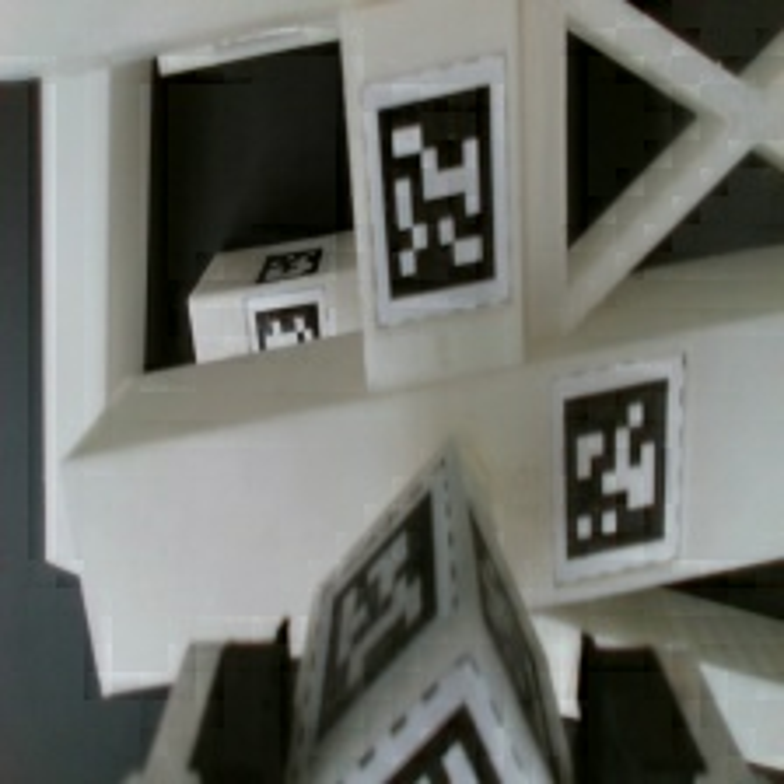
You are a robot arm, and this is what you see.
(1) Determine whether the square tag at (617, 432) is wider than 1 cm. Answer yes or no.
Solution: yes
(2) Which is nearer in depth, the block at (274, 299) or the square tag at (617, 432)? Answer in a sentence.
Solution: Depth-wise, of the block at (274, 299) and the square tag at (617, 432), the nearer is the square tag.
(3) Roughly how far is the square tag at (617, 432) from the block at (274, 299) in the actual scene? Answer in a sentence.
Solution: Taking depth into account, the square tag at (617, 432) and the block at (274, 299) are 10.2 cm apart.
